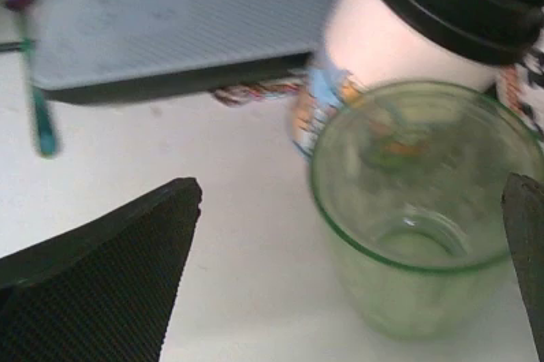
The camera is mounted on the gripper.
the green cup at 412,164 sideways distance from gripper ... right 3.3cm
lens-to-green cup at 412,164 distance ... 24.0cm
